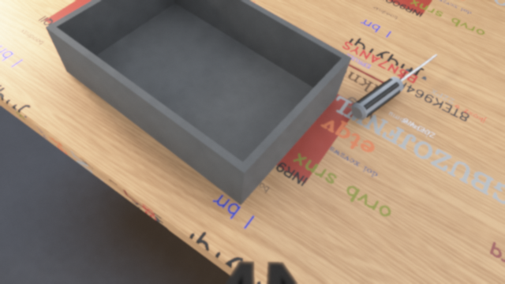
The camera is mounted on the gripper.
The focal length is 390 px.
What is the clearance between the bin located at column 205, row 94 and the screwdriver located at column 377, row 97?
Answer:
0.022 meters
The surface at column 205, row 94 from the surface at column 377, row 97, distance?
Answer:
0.197 meters
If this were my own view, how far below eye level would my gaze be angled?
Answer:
57°
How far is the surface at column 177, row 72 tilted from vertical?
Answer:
90°
